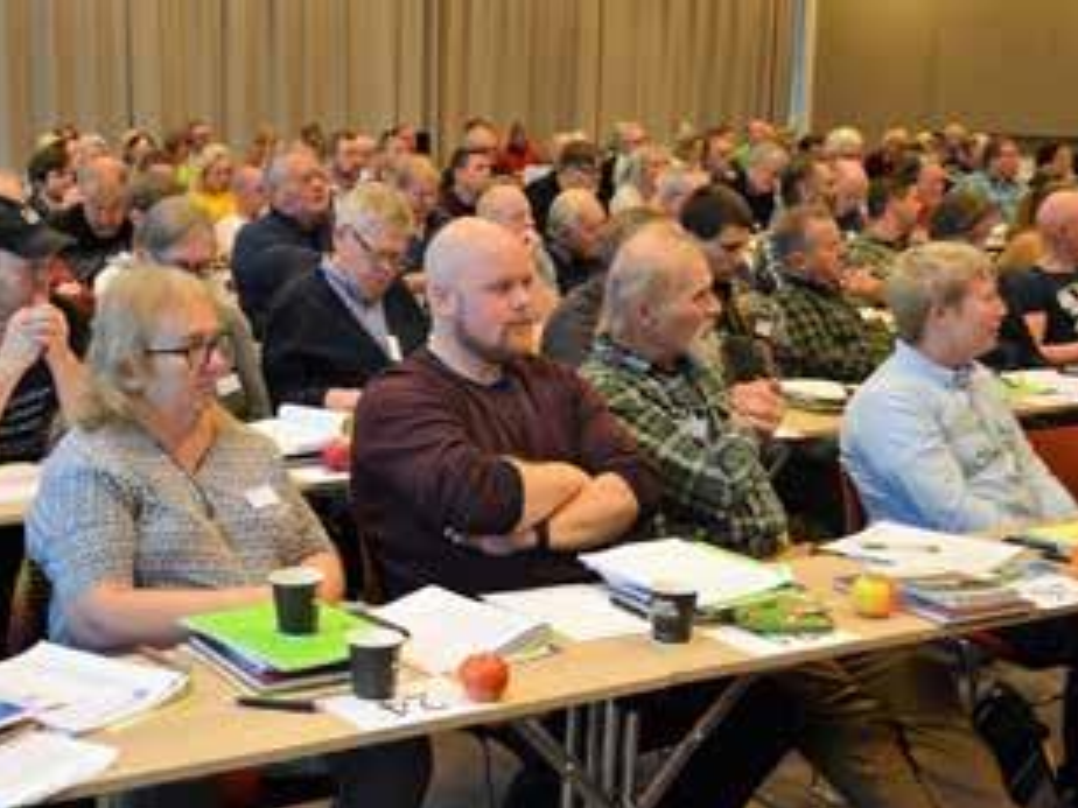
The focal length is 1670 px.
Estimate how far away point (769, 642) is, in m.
2.57
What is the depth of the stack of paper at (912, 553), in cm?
302.0
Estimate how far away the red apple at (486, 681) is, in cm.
229.8
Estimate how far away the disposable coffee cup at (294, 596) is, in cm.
241.4
